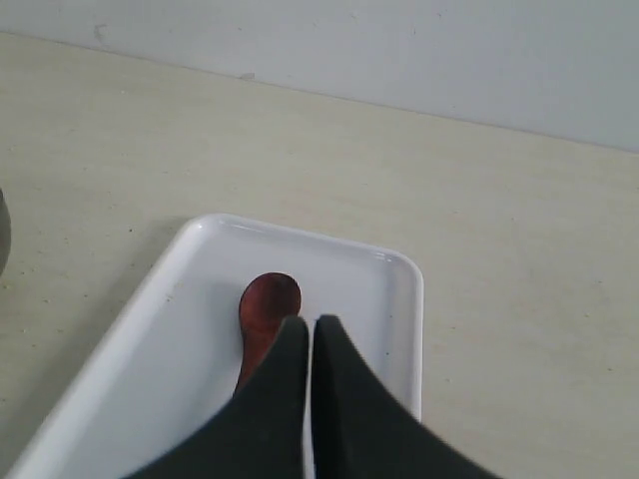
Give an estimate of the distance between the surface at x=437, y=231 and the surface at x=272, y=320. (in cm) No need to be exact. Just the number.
20

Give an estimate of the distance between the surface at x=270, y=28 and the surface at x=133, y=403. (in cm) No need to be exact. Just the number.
51

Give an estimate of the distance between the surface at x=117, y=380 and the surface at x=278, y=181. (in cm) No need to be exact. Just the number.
25

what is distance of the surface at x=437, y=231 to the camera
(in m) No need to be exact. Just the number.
0.47

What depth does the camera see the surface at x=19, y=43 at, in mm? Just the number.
690

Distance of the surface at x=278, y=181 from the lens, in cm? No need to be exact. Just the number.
50

